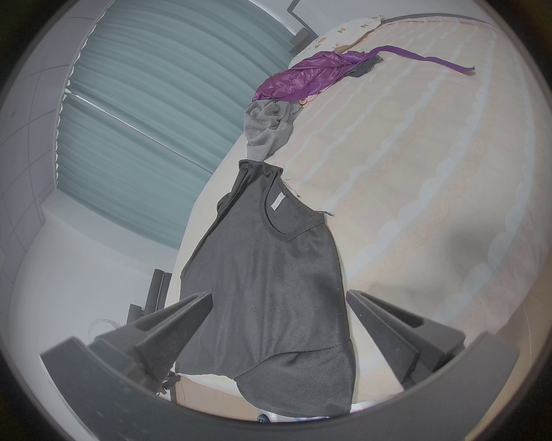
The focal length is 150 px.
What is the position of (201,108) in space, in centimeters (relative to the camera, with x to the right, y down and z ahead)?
(-73.0, -109.4, 115.9)

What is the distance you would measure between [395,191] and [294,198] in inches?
5.50

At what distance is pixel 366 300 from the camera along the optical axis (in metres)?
0.073

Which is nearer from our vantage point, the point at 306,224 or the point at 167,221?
the point at 306,224

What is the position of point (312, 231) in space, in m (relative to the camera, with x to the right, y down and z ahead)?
(0.044, 0.014, 0.176)

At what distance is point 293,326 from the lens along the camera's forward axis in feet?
0.440

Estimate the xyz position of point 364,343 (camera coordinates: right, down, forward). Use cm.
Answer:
(7.2, 10.0, 8.8)

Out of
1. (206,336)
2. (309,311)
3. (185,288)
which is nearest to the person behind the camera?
(309,311)

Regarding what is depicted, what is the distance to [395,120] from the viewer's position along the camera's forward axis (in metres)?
0.141

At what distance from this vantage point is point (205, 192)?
42.30 inches

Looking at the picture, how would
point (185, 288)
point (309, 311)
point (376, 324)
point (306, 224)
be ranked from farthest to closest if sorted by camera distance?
point (185, 288)
point (306, 224)
point (309, 311)
point (376, 324)

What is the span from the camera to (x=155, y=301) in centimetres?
155.2

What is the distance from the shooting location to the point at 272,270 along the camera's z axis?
195 mm

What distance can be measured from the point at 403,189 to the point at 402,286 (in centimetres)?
8.8

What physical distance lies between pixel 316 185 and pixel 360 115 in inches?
5.79

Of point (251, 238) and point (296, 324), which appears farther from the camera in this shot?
point (251, 238)

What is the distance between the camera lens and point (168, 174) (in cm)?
150.9

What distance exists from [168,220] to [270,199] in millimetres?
2293

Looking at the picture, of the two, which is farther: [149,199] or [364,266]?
[149,199]

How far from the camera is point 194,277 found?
0.434 meters

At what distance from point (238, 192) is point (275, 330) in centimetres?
34.9

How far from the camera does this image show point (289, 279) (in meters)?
0.170

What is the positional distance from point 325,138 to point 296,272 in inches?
8.97
